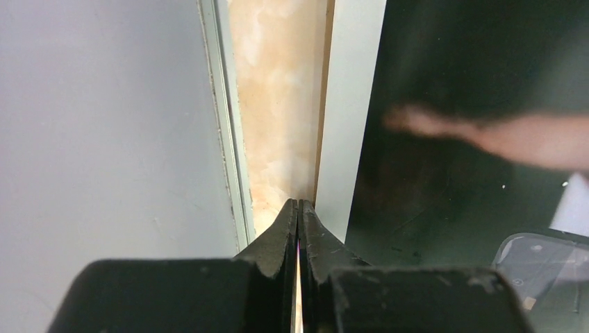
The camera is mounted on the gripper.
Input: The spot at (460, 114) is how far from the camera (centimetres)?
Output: 10.2
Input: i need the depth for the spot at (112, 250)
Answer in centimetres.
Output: 16.8
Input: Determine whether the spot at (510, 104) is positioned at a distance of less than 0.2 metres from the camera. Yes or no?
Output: Yes
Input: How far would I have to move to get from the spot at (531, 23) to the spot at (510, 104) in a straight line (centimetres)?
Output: 2.3
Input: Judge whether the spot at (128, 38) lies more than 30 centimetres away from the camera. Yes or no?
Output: No
